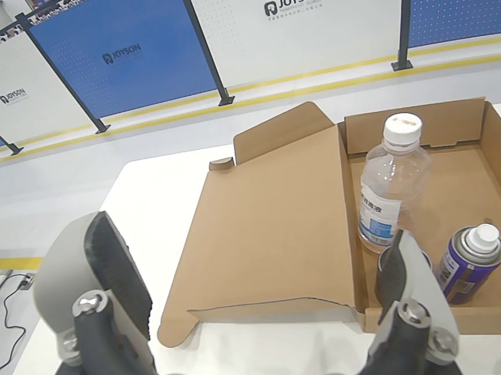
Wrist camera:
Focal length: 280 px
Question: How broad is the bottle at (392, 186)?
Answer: ~5.9 cm

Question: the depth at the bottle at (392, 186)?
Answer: ~26.2 cm

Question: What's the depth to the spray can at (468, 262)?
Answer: ~23.7 cm

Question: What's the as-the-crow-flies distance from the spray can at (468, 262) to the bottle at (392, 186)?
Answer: ~9.3 cm

